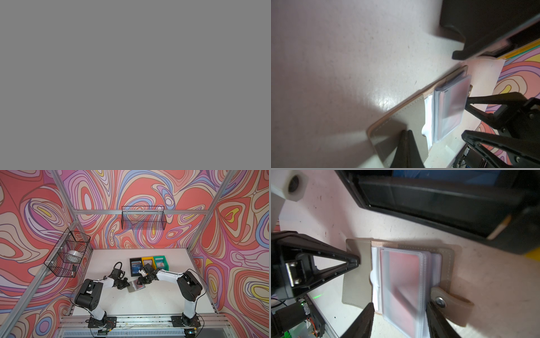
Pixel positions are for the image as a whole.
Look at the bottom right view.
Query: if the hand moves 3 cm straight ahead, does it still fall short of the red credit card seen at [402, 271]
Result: Nope.
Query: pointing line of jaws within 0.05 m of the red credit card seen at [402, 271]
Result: Yep.
